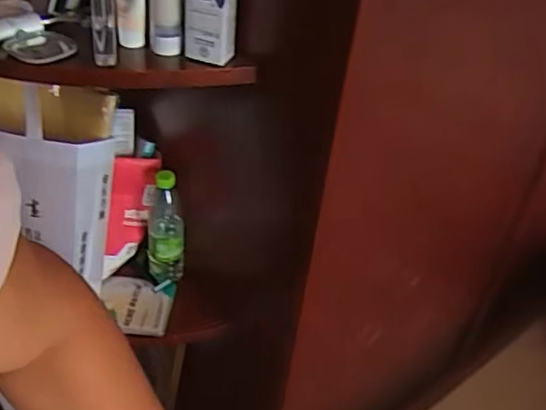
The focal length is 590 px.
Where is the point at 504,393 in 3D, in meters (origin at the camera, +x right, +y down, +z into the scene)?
(0.733, 0.596, 1.873)

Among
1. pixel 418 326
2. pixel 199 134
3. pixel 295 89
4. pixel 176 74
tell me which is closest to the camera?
pixel 176 74

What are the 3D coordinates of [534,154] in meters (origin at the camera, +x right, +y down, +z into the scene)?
(0.559, -0.109, 1.252)

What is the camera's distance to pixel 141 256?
111.1 centimetres

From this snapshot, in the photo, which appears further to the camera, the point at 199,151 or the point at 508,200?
the point at 508,200

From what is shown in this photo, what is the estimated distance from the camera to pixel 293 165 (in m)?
1.012

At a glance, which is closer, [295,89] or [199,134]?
[295,89]

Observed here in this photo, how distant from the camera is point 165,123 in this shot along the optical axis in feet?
3.360

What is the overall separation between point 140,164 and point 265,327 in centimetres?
37.9

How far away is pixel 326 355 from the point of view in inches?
42.22

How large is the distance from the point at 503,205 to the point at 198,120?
0.665m

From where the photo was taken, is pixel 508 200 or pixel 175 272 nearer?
pixel 175 272

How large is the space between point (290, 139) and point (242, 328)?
0.372 metres

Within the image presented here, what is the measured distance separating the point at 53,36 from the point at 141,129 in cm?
33.1

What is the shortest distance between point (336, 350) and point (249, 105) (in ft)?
1.542

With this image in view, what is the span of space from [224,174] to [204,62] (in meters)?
0.353

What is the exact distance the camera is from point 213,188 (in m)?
1.070

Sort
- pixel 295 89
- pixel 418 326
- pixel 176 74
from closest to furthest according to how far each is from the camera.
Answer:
pixel 176 74 < pixel 295 89 < pixel 418 326

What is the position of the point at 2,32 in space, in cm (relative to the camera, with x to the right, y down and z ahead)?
(-33.2, -21.2, 71.4)

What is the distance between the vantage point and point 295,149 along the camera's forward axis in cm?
99.2

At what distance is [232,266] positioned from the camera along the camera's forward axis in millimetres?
1094

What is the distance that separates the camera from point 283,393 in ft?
3.627

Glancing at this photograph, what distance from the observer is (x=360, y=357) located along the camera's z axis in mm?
1117
